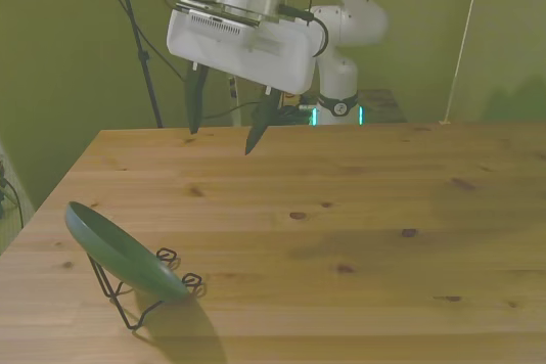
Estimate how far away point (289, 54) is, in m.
0.46
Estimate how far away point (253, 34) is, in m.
0.48
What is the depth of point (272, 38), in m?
0.47
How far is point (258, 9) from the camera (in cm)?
44.9
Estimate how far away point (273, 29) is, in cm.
46.2
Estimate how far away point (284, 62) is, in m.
0.47
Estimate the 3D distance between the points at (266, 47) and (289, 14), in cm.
4.6
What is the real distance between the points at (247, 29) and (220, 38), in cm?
3.9
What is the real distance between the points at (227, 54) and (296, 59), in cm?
9.0
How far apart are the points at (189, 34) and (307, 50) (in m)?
0.16
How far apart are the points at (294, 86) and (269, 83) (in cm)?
3.3
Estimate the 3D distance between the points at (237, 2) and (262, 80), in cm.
9.2
